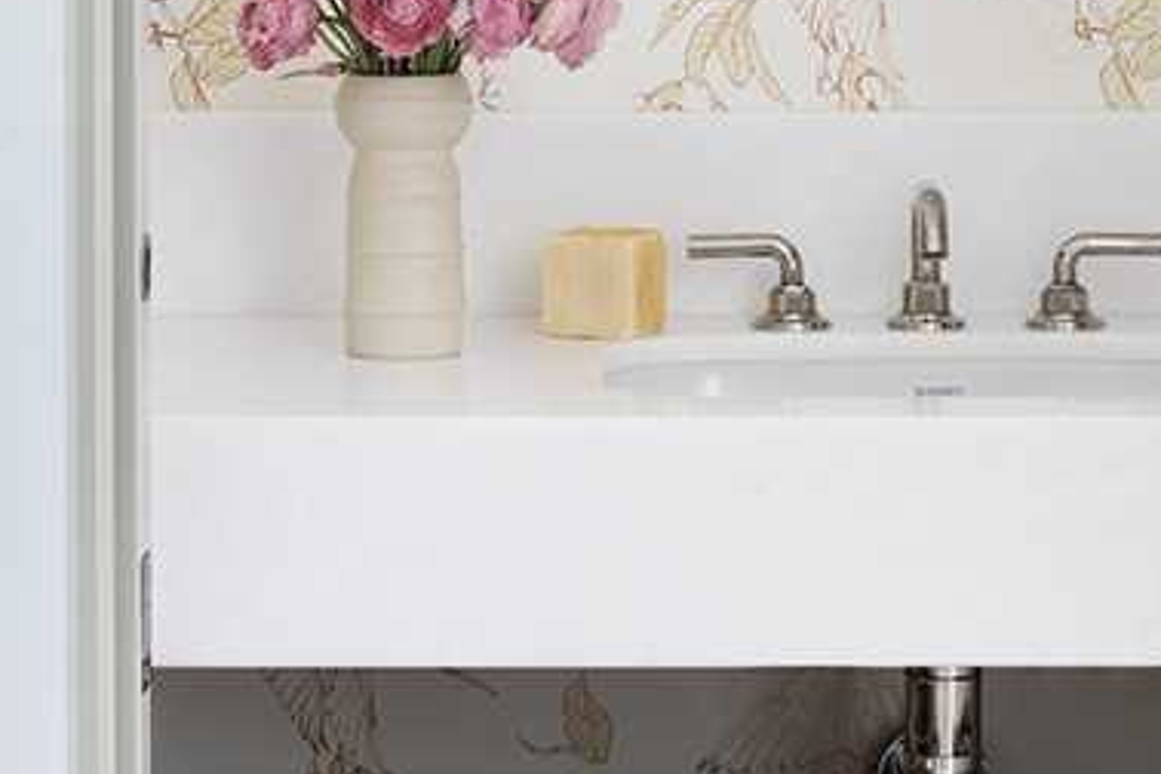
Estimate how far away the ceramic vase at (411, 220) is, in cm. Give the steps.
Edges: (406, 77), (406, 367)
True size ~ 21.4 cm
Apparent size = 367 - 77 = 290 px
Focal length ~ 3610 px
Depth = focal length * true size / apparent size = 3610 * 21.4 / 290 = 266.4 cm
